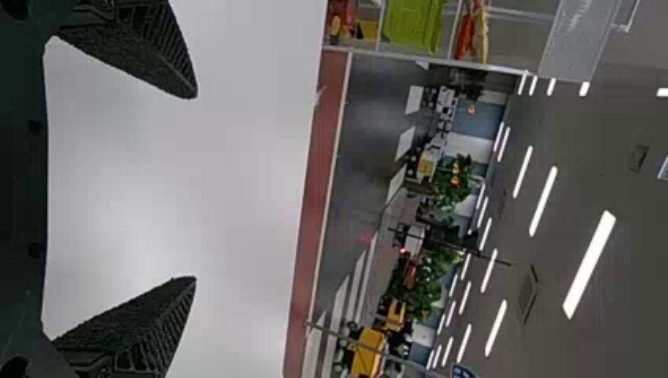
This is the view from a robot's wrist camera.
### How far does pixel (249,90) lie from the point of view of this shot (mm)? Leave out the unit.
370

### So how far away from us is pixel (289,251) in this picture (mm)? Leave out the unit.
581

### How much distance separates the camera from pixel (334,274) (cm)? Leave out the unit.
433.6

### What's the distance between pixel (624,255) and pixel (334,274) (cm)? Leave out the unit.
296.2

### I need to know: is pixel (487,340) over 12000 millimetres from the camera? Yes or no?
No.

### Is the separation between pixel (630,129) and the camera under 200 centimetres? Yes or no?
No.

